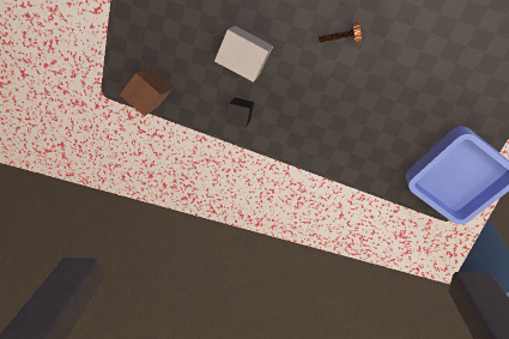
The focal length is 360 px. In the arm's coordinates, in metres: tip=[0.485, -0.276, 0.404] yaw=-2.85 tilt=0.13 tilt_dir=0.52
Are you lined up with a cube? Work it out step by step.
Cube: pixel (240, 112)
Where the gripper would land: (321, 56)
Error right in the image ≈ -0.087 m
Error up in the image ≈ -0.063 m
Image right, in the arm's axes = (cos(yaw), sin(yaw)) = (cos(-2.85), sin(-2.85)) = (-0.958, -0.287)
Image up, in the arm's axes = (-sin(yaw), cos(yaw)) = (0.287, -0.958)
Move = error right · image right + error up · image up = -0.087 · (-0.958, -0.287) + (-0.063) · (0.287, -0.958) = (0.065, 0.085) m
Goal = tip + move = (0.485, -0.276) + (0.065, 0.085) = (0.550, -0.191) m
Distance to move = √(0.065² + 0.085²) = 0.107 m
Lined up (within 0.02 m)? 0.107 ≥ 0.02, so no
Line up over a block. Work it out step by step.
Block: pixel (243, 53)
Where the gripper would land: (321, 56)
Error right in the image ≈ -0.080 m
Error up in the image ≈ 0.006 m
Image right, in the arm's axes = (cos(yaw), sin(yaw)) = (cos(-2.85), sin(-2.85)) = (-0.958, -0.287)
Image up, in the arm's axes = (-sin(yaw), cos(yaw)) = (0.287, -0.958)
Move = error right · image right + error up · image up = -0.080 · (-0.958, -0.287) + 0.006 · (0.287, -0.958) = (0.078, 0.017) m
Goal = tip + move = (0.485, -0.276) + (0.078, 0.017) = (0.563, -0.259) m
Distance to move = √(0.078² + 0.017²) = 0.080 m
Lined up before moving (within 0.02 m)? 0.080 ≥ 0.02, so no
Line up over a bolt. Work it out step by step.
Bolt: pixel (343, 35)
Where the gripper would land: (321, 56)
Error right in the image ≈ 0.020 m
Error up in the image ≈ 0.025 m
Image right, in the arm's axes = (cos(yaw), sin(yaw)) = (cos(-2.85), sin(-2.85)) = (-0.958, -0.287)
Image up, in the arm's axes = (-sin(yaw), cos(yaw)) = (0.287, -0.958)
Move = error right · image right + error up · image up = 0.020 · (-0.958, -0.287) + 0.025 · (0.287, -0.958) = (-0.012, -0.030) m
Goal = tip + move = (0.485, -0.276) + (-0.012, -0.030) = (0.473, -0.306) m
Distance to move = √((-0.012)² + (-0.030)²) = 0.032 m
Lined up before moving (within 0.02 m)? 0.032 ≥ 0.02, so no
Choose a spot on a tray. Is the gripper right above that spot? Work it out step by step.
Tray: pixel (461, 176)
Where the gripper would land: (321, 56)
Error right in the image ≈ 0.173 m
Error up in the image ≈ -0.130 m
Image right, in the arm's axes = (cos(yaw), sin(yaw)) = (cos(-2.85), sin(-2.85)) = (-0.958, -0.287)
Image up, in the arm's axes = (-sin(yaw), cos(yaw)) = (0.287, -0.958)
Move = error right · image right + error up · image up = 0.173 · (-0.958, -0.287) + (-0.130) · (0.287, -0.958) = (-0.203, 0.075) m
Goal = tip + move = (0.485, -0.276) + (-0.203, 0.075) = (0.282, -0.201) m
Distance to move = √((-0.203)² + 0.075²) = 0.216 m
Lined up (within 0.02 m)? 0.216 ≥ 0.02, so no
